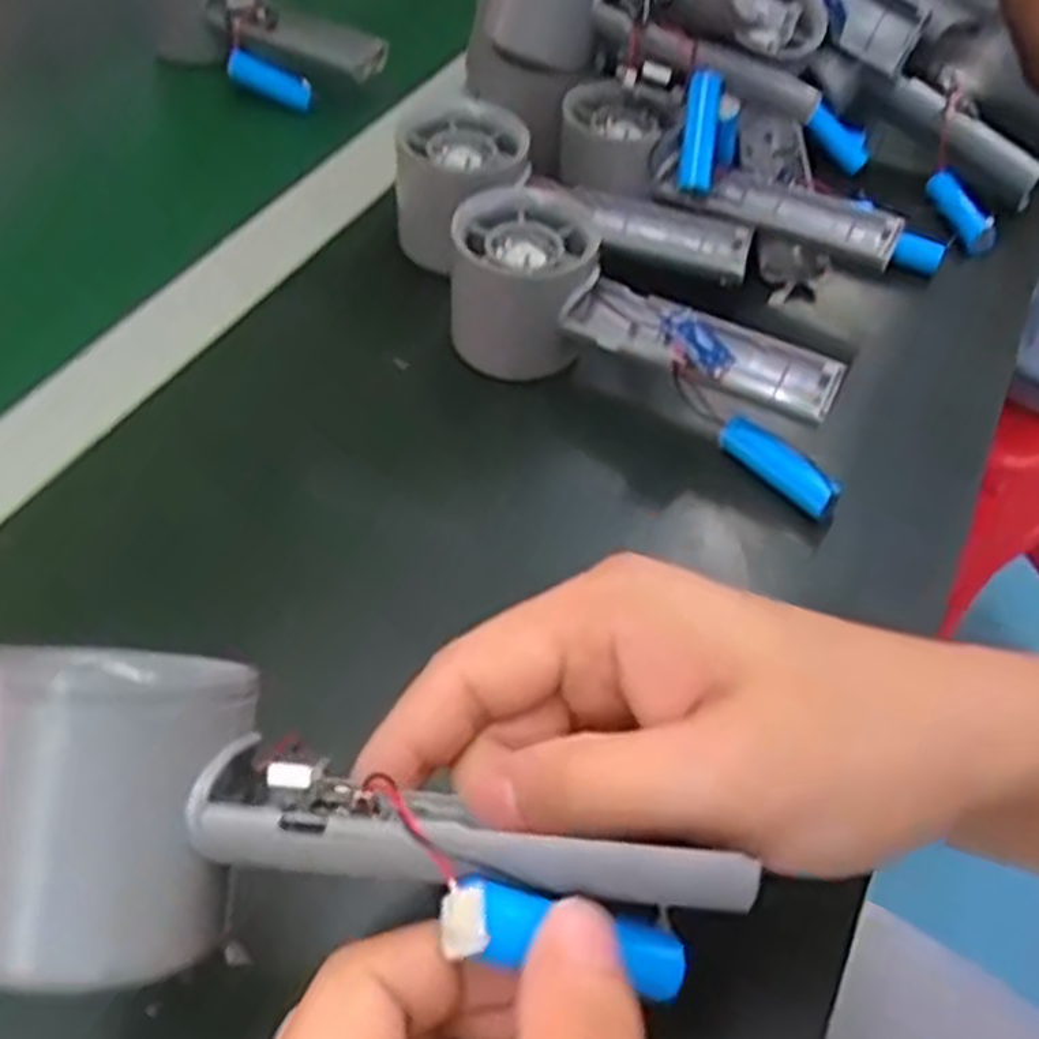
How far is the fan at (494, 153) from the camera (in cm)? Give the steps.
Edges: (397, 218), (751, 229)
Physical span ≈ 15.2 cm
Span in the image = √((751 - 397)² + (229 - 218)²) = 354 px
Focal length ≈ 1030 px
Distance = focal length × physical span / span in the image = 1030 × 15.2 / 354 = 44.2 cm
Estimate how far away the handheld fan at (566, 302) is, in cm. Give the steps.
Edges: (451, 234), (833, 404)
Physical span ≈ 16.3 cm
Span in the image = √((833 - 451)² + (404 - 234)²) = 418 px
Distance = focal length × physical span / span in the image = 1030 × 16.3 / 418 = 40.2 cm
